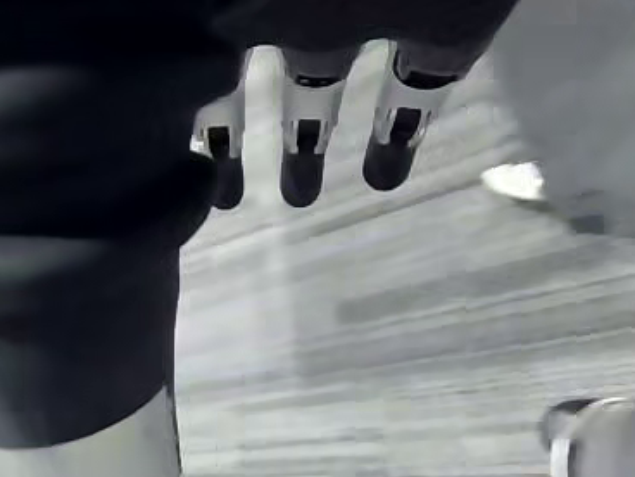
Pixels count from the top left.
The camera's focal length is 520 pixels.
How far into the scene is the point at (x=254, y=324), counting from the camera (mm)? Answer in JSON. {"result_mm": 718}
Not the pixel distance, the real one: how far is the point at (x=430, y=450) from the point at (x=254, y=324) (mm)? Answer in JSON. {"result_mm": 277}
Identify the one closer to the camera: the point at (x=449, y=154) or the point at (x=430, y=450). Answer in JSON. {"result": "point at (x=430, y=450)"}
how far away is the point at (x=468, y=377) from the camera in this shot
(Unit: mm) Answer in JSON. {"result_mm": 575}
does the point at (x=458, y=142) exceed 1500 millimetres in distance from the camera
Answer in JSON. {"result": false}
